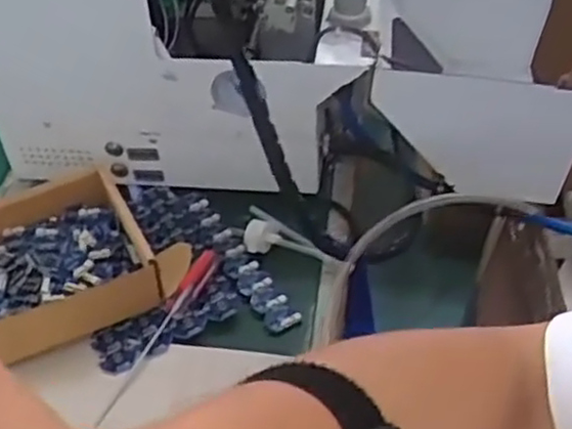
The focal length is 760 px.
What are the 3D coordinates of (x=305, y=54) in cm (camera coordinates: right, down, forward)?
(1.6, -13.5, 64.4)

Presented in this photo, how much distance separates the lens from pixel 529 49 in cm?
85.7

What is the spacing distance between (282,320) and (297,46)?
0.750ft

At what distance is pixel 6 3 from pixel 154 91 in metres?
0.134

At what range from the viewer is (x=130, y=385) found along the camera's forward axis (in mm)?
579

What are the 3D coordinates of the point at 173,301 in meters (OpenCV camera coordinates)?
(-0.091, 0.070, 0.609)

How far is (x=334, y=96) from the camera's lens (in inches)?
25.26

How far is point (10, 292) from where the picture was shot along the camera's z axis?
601 mm

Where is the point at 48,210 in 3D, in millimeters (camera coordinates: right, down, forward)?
(-209, -4, 661)

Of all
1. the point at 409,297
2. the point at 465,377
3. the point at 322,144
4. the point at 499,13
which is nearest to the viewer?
the point at 465,377

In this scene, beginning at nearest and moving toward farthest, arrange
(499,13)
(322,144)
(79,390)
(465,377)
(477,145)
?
(465,377)
(79,390)
(477,145)
(322,144)
(499,13)

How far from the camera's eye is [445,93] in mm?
604

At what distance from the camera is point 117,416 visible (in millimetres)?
574

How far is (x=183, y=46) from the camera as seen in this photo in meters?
0.641

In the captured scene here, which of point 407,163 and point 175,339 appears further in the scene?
point 407,163

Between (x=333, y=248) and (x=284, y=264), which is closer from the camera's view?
(x=333, y=248)

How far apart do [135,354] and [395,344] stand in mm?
306

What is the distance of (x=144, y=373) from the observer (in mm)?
582

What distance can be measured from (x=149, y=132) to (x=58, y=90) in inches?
3.36

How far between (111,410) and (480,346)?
12.85 inches

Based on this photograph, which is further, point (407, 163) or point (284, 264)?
point (407, 163)

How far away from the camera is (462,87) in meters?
0.603
